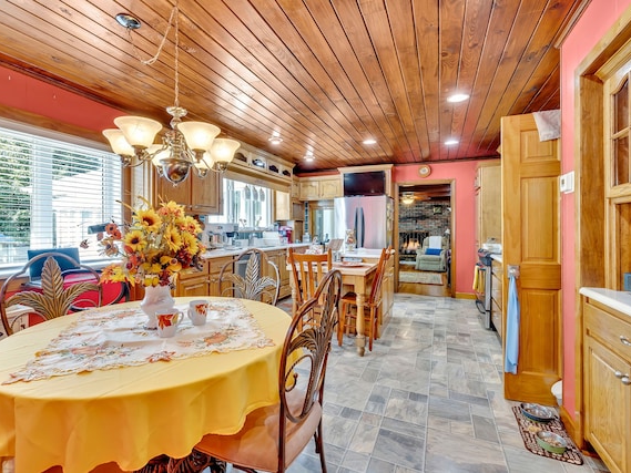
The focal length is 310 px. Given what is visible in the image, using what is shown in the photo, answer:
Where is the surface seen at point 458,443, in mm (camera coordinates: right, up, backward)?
(798, -1159, -1738)

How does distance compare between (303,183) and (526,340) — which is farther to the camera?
(303,183)

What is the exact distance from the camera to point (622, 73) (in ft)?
4.86

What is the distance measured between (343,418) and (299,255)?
1290 millimetres

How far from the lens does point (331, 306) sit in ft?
3.92

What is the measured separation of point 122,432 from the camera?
83 cm

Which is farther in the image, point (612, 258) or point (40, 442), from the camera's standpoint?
point (612, 258)

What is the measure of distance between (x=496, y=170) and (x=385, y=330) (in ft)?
9.32

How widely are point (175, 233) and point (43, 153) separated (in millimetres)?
2157

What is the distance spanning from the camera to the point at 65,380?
896 millimetres

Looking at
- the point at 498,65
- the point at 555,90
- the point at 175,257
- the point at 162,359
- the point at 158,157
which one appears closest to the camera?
the point at 162,359

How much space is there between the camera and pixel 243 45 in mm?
2053

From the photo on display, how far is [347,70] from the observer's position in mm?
2392

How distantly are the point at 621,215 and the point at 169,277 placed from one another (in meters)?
2.21

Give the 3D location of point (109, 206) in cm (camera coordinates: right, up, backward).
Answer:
(-209, 30, -307)

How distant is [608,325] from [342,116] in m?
2.82

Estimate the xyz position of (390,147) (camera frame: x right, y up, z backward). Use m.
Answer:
(1.15, 1.36, -4.74)

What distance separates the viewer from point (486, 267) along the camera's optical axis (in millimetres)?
3729

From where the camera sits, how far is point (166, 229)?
4.37ft

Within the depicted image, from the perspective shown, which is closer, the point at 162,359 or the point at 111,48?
the point at 162,359

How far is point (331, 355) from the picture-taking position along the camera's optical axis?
9.58 feet

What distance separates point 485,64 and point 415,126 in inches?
55.7

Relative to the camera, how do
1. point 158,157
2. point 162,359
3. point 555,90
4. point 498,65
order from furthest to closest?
point 555,90 → point 498,65 → point 158,157 → point 162,359
